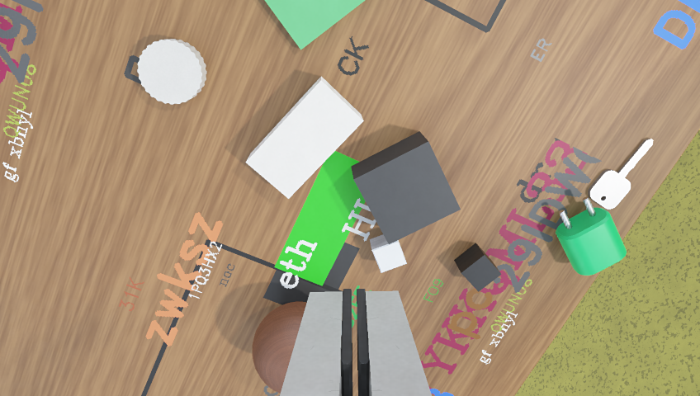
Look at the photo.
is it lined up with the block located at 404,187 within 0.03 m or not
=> no
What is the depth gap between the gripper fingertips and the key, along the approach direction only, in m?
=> 0.272 m
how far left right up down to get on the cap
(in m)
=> 0.114 m left; 0.027 m up
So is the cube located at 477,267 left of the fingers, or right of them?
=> right
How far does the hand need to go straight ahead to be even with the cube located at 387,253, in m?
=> 0.247 m
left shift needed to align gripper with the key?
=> no
